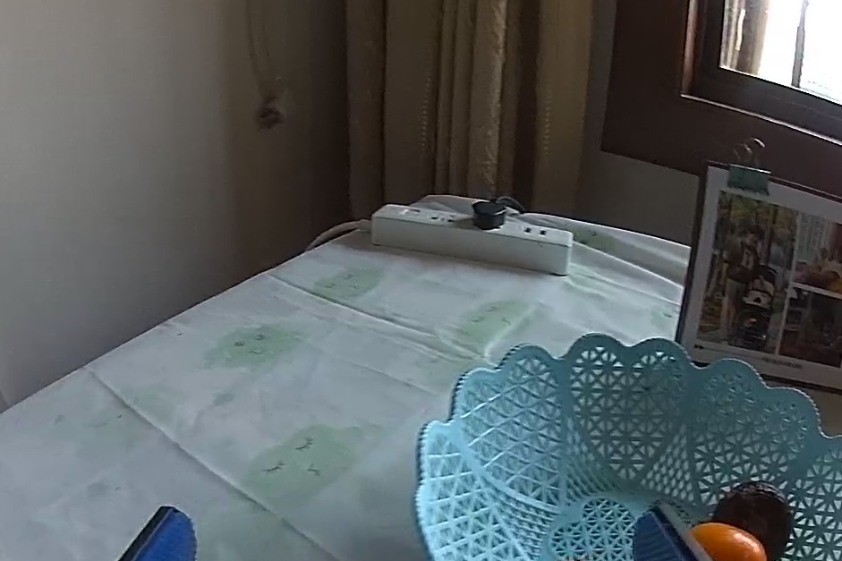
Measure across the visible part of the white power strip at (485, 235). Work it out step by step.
Physical span ≈ 18.5 cm
Edges: (372, 217), (571, 250)
Span in the image = sqrt((571 - 372)^2 + (250 - 217)^2) = 202 px
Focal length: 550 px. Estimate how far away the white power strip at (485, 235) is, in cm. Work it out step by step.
Depth = focal length * physical span / span in the image = 550 * 18.5 / 202 = 50.4 cm
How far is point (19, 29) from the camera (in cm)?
38.6
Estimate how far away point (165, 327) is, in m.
0.37
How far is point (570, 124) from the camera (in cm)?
71.4
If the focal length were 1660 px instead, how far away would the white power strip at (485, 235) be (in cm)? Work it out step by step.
Depth = focal length * physical span / span in the image = 1660 * 18.5 / 202 = 152.0 cm
